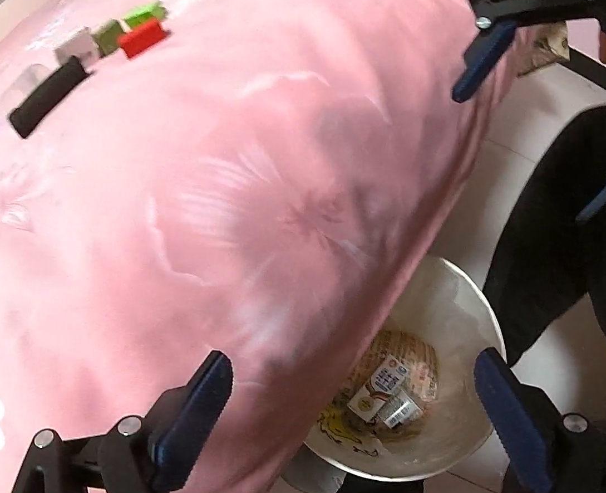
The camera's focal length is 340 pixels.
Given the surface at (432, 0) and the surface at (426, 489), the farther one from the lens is the surface at (426, 489).
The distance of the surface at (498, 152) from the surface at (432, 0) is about 69.0 centimetres.
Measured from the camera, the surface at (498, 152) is 76.5 centimetres away.
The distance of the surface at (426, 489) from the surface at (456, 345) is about 29.4 centimetres.
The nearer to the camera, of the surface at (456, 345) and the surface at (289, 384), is the surface at (289, 384).
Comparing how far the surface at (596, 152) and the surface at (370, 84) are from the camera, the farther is the surface at (596, 152).
